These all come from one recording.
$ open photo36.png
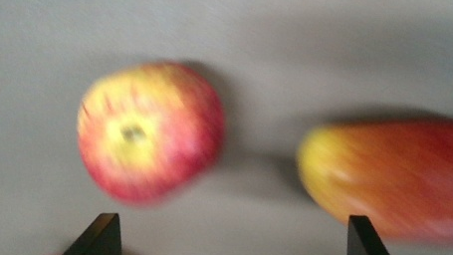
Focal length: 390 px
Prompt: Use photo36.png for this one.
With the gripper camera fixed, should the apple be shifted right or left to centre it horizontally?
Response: right

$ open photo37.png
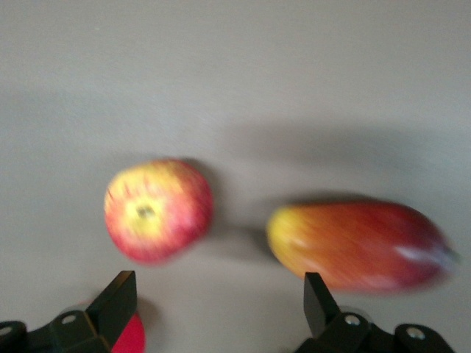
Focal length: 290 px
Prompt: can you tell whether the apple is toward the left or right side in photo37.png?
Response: left

